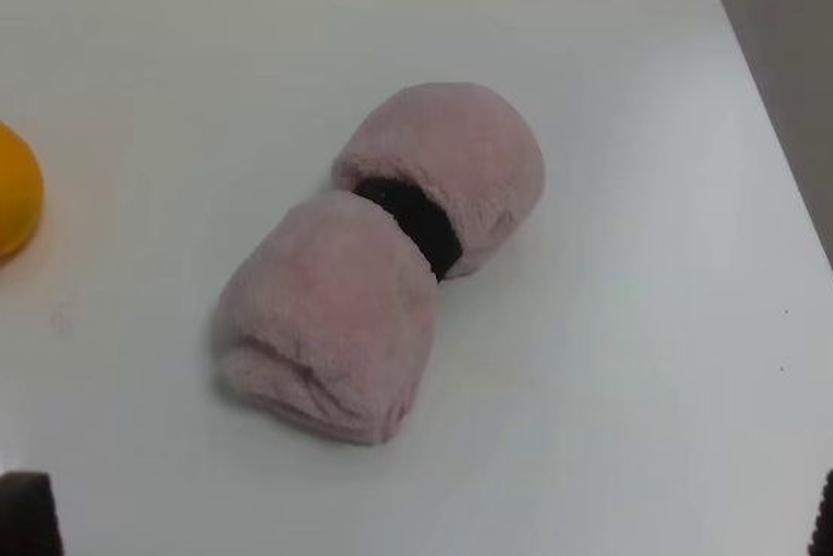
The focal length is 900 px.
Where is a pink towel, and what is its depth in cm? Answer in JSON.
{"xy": [325, 315], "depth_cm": 35.5}
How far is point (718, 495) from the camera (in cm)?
38.4
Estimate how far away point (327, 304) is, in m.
0.356
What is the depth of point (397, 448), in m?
0.401
